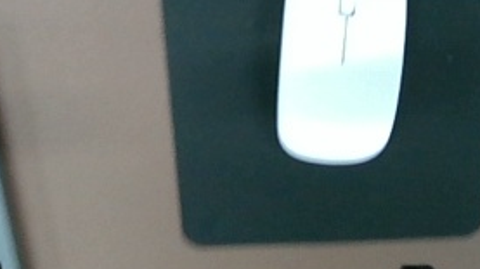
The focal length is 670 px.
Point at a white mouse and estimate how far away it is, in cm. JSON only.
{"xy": [343, 37], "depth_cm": 31.6}
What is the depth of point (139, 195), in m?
0.366
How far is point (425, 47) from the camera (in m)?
0.342
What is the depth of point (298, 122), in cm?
32.9
